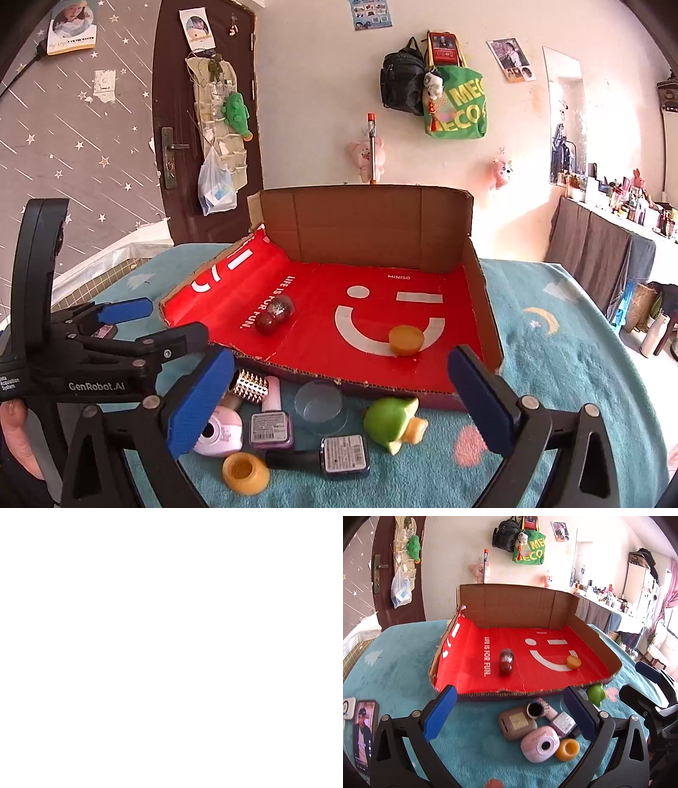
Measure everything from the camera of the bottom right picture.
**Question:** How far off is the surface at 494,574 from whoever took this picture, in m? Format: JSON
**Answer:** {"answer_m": 1.181}

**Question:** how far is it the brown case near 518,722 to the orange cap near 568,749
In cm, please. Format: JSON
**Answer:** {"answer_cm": 8.6}

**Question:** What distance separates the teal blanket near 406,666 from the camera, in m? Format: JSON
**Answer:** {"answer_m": 0.226}

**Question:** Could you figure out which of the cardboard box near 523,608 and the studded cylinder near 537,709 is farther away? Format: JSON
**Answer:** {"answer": "cardboard box"}

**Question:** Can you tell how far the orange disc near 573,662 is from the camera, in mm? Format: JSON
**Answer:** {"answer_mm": 272}

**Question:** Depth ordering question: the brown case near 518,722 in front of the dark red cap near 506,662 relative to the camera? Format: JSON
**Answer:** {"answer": true}

